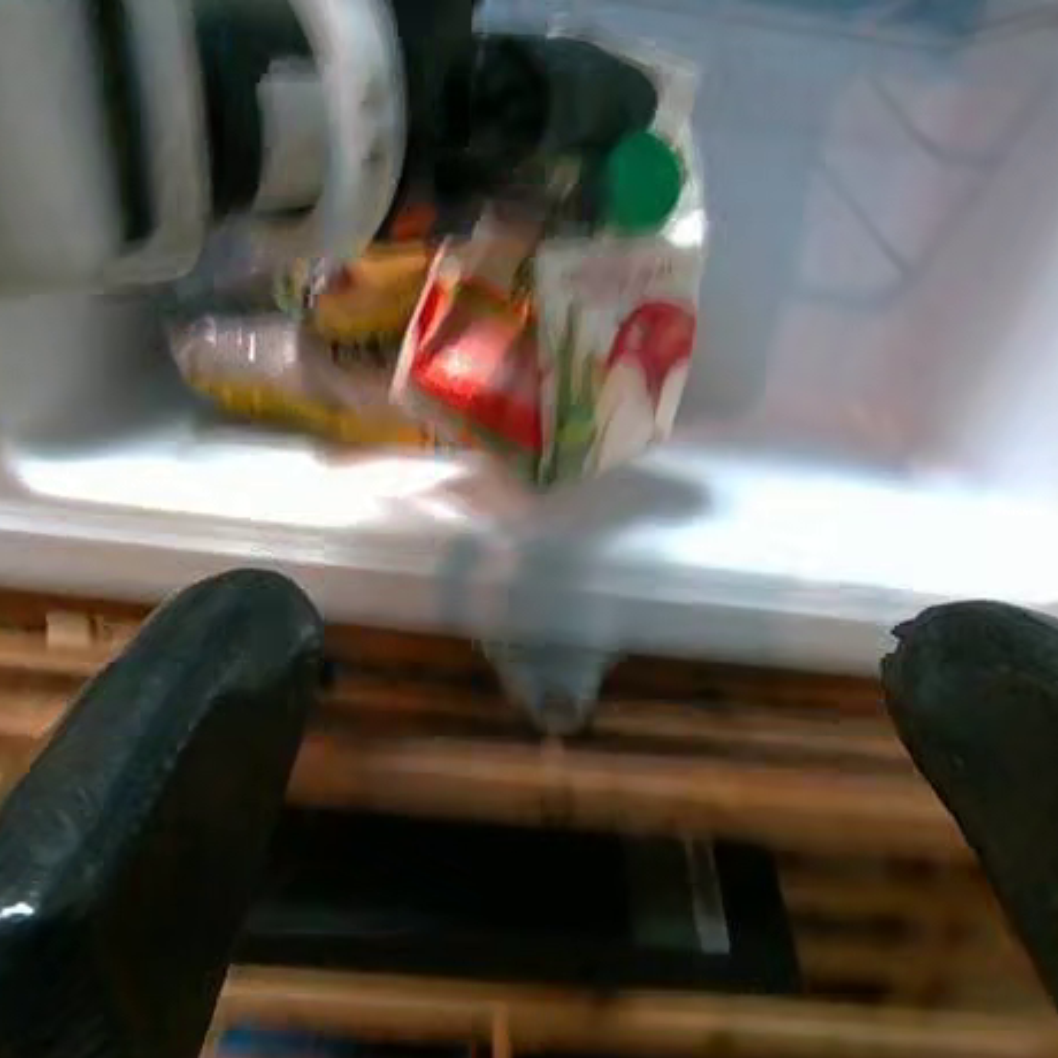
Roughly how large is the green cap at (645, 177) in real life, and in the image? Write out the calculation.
Physical size ≈ 2.7 cm
Edge pixels: (645, 132), (645, 233)
Size in pixels = 233 − 132 = 101 px
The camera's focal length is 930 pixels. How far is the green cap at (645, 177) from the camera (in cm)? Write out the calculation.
Depth = focal length × physical size / size in pixels = 930 × 2.7 / 101 = 24.9 cm
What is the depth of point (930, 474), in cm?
38.6
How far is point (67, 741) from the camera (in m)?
0.064
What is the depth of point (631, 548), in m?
0.301
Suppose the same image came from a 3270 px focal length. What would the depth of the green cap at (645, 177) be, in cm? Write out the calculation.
Depth = focal length × physical size / size in pixels = 3270 × 2.7 / 101 = 87.4 cm
